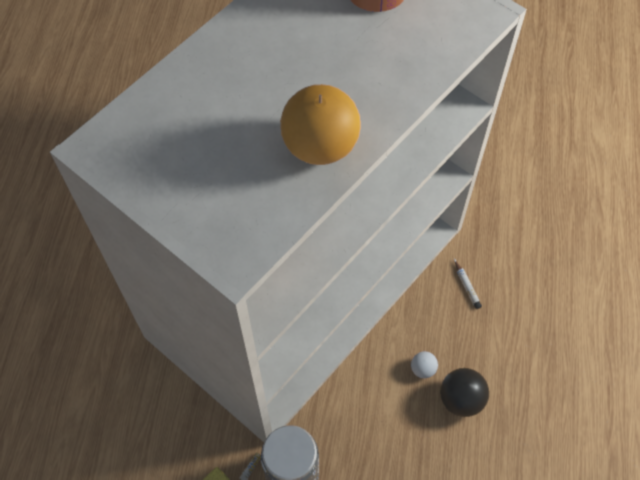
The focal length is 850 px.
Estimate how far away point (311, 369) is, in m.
1.278
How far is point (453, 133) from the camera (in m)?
1.074
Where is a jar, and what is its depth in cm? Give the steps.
Position in the image: (290, 455)
Edges: (261, 452), (318, 452)
Size in the image = 318 - 261 = 57 px
True size ≈ 7.4 cm
Depth = focal length * true size / size in the image = 850 * 7.4 / 57 = 110.4 cm
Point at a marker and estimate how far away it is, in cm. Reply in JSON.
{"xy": [468, 286], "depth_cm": 134.3}
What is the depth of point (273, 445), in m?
1.102
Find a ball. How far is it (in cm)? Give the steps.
Position in the image: (464, 392)
Edges: (440, 392), (489, 392)
Size in the image = 489 - 440 = 49 px
True size ≈ 6.9 cm
Depth = focal length * true size / size in the image = 850 * 6.9 / 49 = 119.7 cm
